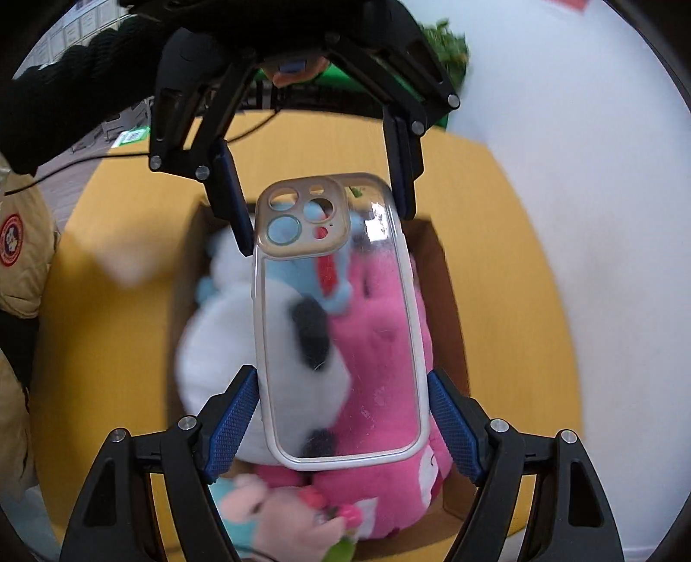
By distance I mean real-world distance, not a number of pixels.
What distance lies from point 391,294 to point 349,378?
43 millimetres

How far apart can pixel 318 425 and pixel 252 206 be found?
317mm

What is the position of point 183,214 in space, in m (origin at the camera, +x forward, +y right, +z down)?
(0.384, -0.276, -0.146)

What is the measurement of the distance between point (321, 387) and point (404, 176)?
0.361 ft

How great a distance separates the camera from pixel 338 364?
0.117m

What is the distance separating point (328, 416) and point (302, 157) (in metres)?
0.518

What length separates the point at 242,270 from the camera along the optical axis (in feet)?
0.904

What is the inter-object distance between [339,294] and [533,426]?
0.501m

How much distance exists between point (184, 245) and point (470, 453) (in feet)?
1.055

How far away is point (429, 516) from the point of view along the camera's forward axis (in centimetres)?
25.2

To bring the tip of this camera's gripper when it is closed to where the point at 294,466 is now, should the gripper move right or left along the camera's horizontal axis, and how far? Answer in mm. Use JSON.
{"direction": "left", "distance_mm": 22}

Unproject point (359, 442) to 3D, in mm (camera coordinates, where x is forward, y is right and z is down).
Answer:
(104, 7, 63)

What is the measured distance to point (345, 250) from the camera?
129 mm

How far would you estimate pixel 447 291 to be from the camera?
13.76 inches

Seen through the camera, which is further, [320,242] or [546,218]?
[546,218]

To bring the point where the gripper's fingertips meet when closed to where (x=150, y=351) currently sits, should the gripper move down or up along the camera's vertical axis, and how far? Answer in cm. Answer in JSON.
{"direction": "down", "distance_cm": 3.8}

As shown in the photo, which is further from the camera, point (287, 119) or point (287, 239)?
point (287, 119)

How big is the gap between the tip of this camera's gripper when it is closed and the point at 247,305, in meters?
0.146

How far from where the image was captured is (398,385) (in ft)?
0.365

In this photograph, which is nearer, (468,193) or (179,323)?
(179,323)

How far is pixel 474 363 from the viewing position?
0.388 metres

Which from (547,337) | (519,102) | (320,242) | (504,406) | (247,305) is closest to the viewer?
(320,242)

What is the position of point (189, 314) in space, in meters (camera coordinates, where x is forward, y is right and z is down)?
(0.271, -0.177, 0.019)

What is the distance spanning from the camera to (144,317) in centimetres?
30.7

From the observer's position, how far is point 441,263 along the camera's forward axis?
366 mm

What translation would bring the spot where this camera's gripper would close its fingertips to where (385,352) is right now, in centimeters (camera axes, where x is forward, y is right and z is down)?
(-1.2, 1.8, -1.2)

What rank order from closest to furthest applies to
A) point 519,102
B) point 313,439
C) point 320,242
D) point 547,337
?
point 313,439, point 320,242, point 547,337, point 519,102
